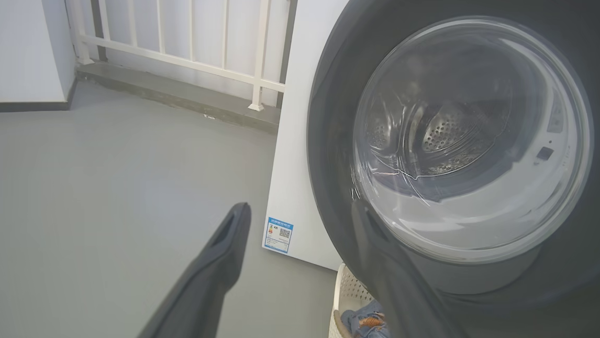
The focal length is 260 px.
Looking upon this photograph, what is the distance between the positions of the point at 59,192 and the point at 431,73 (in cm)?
104.6

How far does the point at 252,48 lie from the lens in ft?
3.935

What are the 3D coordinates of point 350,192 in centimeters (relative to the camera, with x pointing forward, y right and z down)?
(51.7, 10.1, 4.7)

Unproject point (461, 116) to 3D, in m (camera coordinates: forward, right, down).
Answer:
(0.462, 0.298, -0.097)

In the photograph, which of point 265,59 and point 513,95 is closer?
point 513,95

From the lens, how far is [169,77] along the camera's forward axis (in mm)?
1473

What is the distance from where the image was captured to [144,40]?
4.336ft

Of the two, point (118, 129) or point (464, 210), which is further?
point (118, 129)

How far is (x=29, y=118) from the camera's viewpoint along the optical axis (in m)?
1.108

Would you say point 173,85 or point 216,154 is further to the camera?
point 173,85

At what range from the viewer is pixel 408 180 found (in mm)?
537

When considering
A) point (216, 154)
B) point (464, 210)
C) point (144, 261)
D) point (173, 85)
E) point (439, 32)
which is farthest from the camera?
point (173, 85)

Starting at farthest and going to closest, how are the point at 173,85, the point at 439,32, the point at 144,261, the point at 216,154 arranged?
the point at 173,85, the point at 216,154, the point at 144,261, the point at 439,32

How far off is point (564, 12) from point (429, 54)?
179mm

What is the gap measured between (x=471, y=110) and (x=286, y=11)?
92.0 cm

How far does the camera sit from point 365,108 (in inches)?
18.68

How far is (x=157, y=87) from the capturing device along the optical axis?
4.535 ft

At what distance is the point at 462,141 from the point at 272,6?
978 mm

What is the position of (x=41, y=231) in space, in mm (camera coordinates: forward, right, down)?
(658, -663, 162)

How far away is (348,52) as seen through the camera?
0.397m

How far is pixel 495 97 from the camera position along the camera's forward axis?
0.421 meters

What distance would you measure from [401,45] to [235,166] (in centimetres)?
80.1

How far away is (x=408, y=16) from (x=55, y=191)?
1.043 meters
